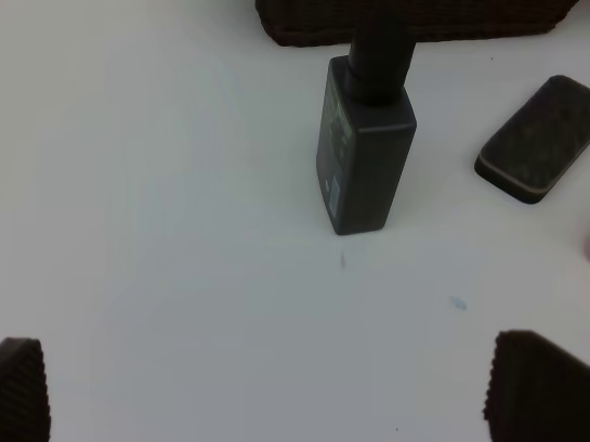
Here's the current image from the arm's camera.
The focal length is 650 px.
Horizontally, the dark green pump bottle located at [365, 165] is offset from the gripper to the right.
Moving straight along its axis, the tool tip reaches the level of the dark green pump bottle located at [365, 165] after two hundred thirty-one millimetres.
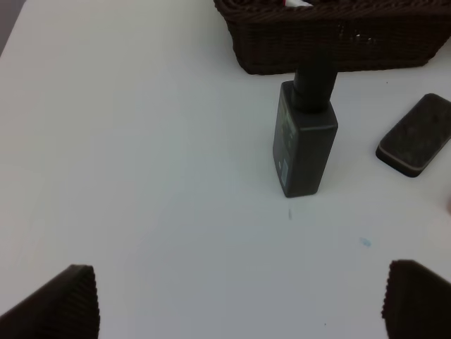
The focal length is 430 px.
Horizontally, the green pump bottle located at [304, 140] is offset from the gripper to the right.
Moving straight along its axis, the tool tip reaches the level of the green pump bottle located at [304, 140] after two hundred twenty-three millimetres.
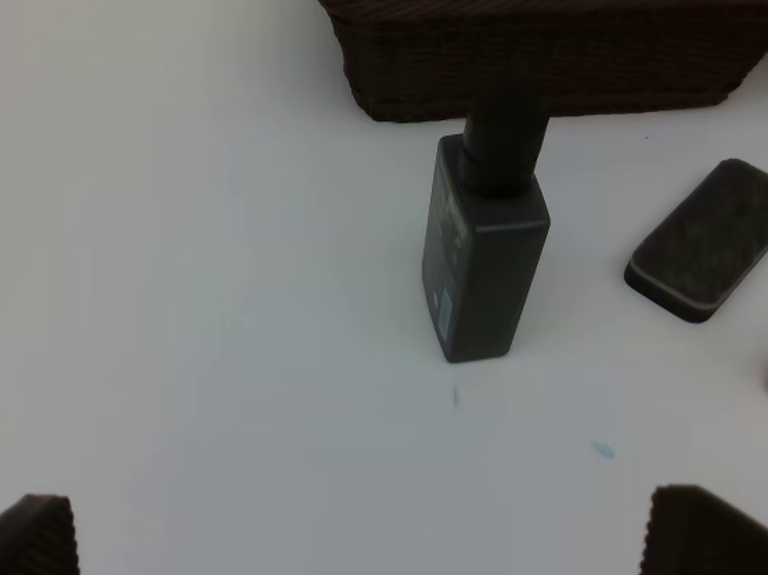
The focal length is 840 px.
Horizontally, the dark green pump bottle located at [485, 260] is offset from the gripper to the right.
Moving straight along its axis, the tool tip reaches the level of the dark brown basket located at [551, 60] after three hundred ninety millimetres.
